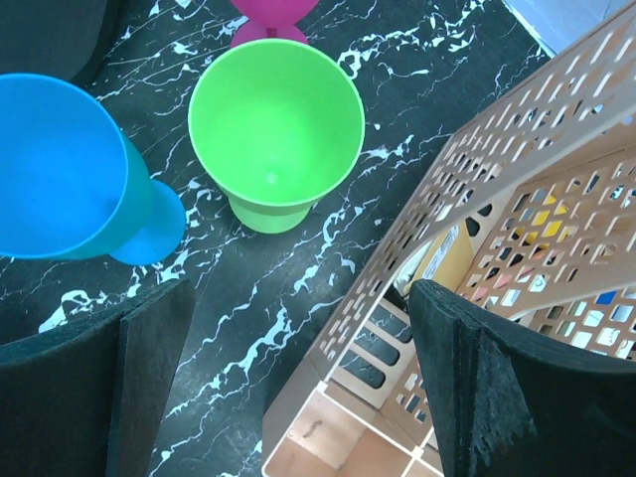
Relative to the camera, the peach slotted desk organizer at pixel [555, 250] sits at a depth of 26.4 cm.
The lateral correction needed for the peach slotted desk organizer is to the right.
